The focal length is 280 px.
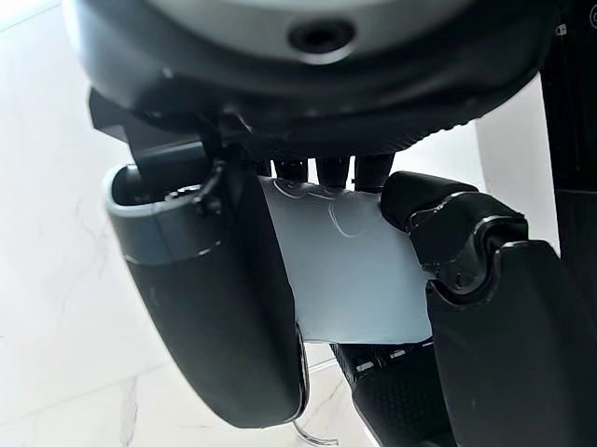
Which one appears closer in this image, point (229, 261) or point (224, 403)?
point (229, 261)

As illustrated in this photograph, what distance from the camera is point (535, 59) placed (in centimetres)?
5.1

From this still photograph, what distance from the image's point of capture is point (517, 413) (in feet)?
0.275

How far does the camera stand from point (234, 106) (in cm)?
5.4

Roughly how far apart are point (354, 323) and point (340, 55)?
9.8 centimetres

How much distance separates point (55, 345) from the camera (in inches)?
17.81

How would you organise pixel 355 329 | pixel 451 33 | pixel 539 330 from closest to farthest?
1. pixel 451 33
2. pixel 539 330
3. pixel 355 329

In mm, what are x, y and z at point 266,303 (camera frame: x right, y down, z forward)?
(-8, 19, 75)

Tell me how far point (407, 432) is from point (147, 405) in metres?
0.510

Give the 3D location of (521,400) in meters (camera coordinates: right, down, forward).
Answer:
(0.067, 0.050, 0.083)

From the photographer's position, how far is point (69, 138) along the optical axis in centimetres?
39.5

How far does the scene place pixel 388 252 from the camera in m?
0.112

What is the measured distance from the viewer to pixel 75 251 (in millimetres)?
429

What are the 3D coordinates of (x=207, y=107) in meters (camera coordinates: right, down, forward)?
(-0.017, -0.024, 0.054)

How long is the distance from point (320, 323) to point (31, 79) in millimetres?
512

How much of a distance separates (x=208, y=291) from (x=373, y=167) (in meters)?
0.083

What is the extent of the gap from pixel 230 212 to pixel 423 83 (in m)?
0.045

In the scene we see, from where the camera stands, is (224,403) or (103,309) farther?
(103,309)

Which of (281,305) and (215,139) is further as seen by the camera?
(281,305)

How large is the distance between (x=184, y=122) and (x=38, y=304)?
558 mm

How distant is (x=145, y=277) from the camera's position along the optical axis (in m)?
0.064

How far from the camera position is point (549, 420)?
0.253 feet

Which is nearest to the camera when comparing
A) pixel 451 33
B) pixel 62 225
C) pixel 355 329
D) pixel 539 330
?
pixel 451 33
